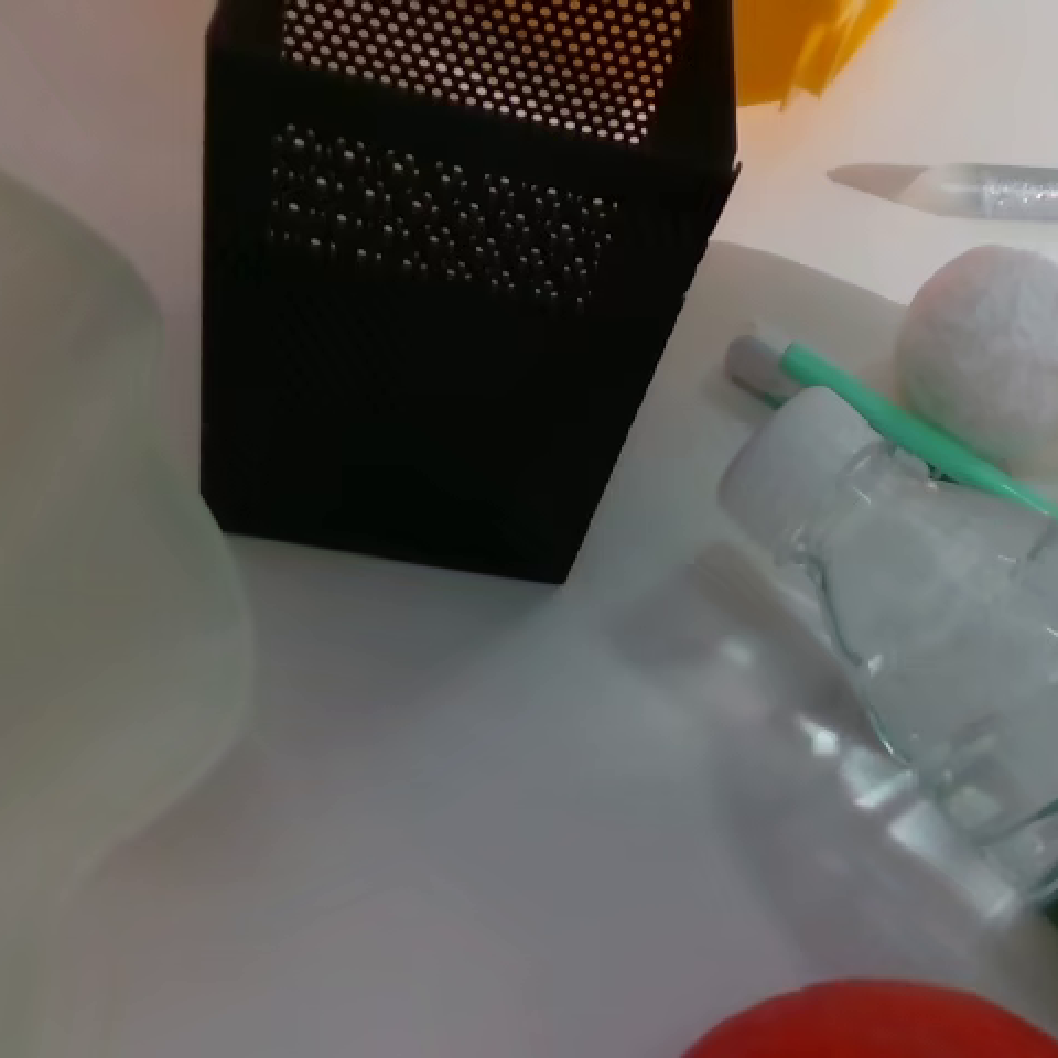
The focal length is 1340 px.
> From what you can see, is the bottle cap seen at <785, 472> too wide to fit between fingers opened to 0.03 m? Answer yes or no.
No.
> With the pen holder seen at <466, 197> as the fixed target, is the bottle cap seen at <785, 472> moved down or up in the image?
Up.
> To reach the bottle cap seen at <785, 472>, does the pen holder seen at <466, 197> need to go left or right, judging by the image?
Right.
